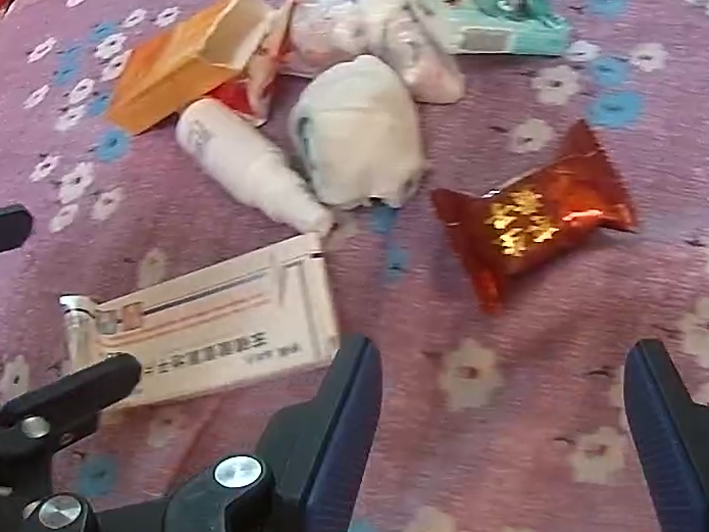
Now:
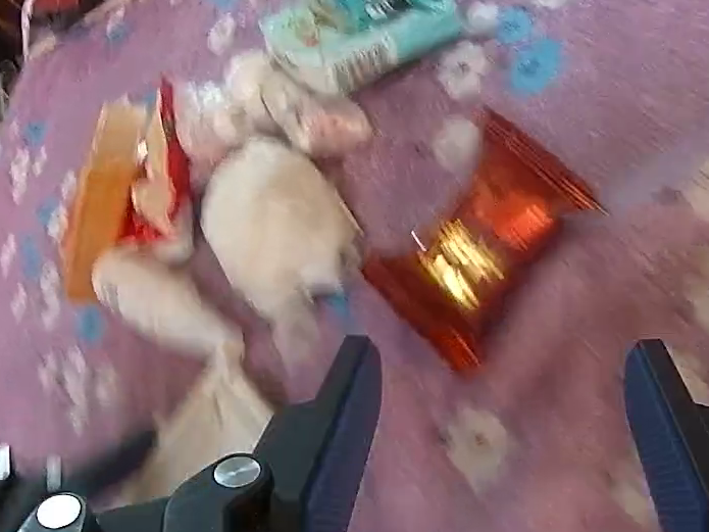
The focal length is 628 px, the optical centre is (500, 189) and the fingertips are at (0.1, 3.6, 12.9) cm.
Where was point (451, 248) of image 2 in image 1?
[521, 209]
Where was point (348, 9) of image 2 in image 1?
out of view
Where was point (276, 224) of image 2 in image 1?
[375, 133]
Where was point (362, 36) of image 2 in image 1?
[492, 20]
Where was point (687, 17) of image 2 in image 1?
out of view
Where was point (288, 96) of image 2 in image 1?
[411, 36]
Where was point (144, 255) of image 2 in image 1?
[234, 114]
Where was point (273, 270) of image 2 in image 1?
[357, 171]
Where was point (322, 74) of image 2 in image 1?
[453, 33]
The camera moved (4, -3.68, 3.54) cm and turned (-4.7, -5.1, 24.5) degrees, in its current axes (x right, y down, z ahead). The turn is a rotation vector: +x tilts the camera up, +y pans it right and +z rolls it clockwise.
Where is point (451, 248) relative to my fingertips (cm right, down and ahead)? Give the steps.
Same point in image 1: (521, 209)
Lens distortion: small
Without the rotation = (521, 209) rotated by (4.7, 5.1, -24.5) degrees = (571, 136)
Parallax in x = 571 - 451 = 120 px
Pixels from centre = 571 - 500 = 71 px
Depth = (focal length * move right - pixels from centre * move ahead) / parallax = (628 * 4 - 71 * 3.54) / 120 = (2512 - 251.34) / 120 = 2260.66 / 120 = 18.8 cm
Right of the camera = (x - centre x) * depth / focal length = (451 - 500) * 18.8 / 628 = -1.5 cm
Down from the camera = (y - centre y) * depth / focal length = (248 - 189) * 18.8 / 628 = 1.8 cm
From the fingertips = (right, down, depth) - fingertips = (-1.5, 1.8, 18.8) - (0.1, 3.6, 12.9) = (-1.6, -1.8, 5.9) cm
Would the fingertips close on that exact spot? no
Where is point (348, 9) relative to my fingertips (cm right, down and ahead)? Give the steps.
Same point in image 1: out of view, so can't triangulate
Depth by eye ~ 25.8 cm
Right of the camera ~ -6.6 cm
Down from the camera ~ -7.8 cm
From the fingertips = (right, down, depth) - fingertips = (-6.6, -7.8, 25.8) - (0.1, 3.6, 12.9) = (-6.7, -11.4, 12.9) cm
Would the fingertips close on that exact spot? no
